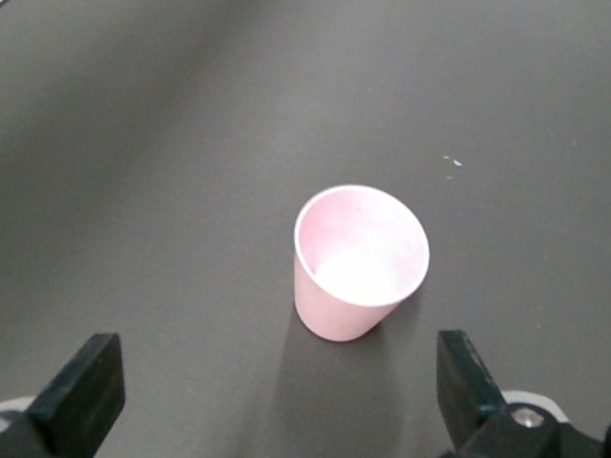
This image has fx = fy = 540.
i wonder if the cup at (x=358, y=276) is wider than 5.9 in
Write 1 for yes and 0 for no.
0
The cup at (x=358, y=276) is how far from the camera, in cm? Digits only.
36.3
